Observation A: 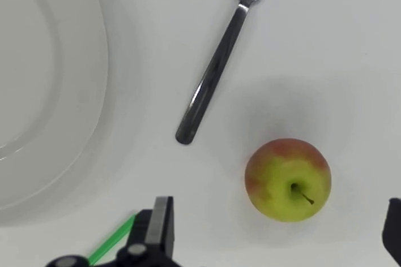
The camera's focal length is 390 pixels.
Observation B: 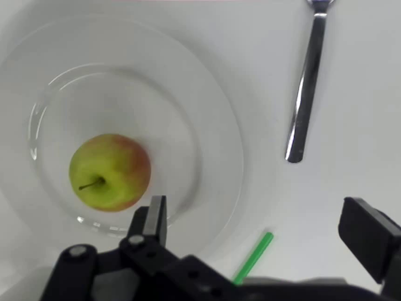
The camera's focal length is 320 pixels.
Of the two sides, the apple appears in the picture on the left.
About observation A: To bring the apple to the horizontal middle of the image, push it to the left.
